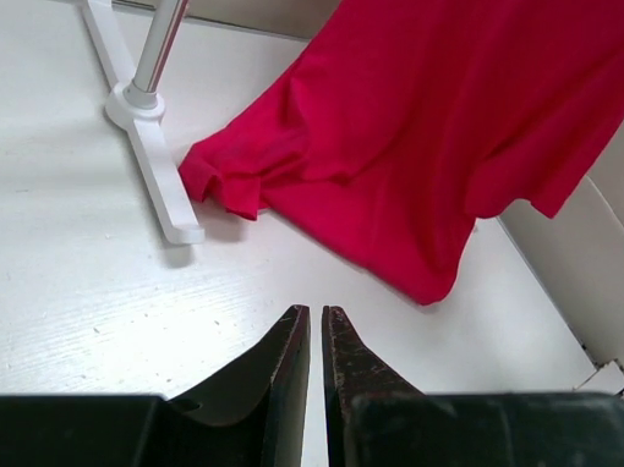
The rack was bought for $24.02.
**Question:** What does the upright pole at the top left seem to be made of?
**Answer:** It seems to be made of shiny metal.

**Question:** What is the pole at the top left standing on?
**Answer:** A white base bar

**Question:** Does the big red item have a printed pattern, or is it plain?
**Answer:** It looks plain red, with just some soft folds and creases.

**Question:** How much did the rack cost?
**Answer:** $24.02

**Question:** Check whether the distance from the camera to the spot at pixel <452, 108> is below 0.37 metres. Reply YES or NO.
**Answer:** NO

